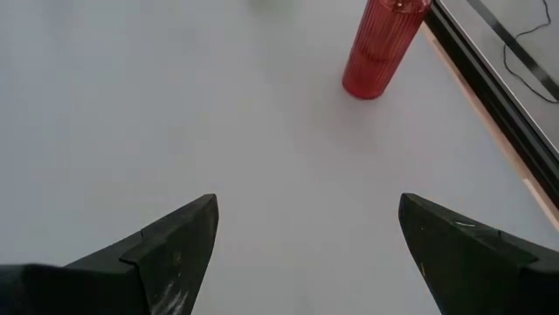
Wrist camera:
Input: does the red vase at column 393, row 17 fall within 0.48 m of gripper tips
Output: Yes
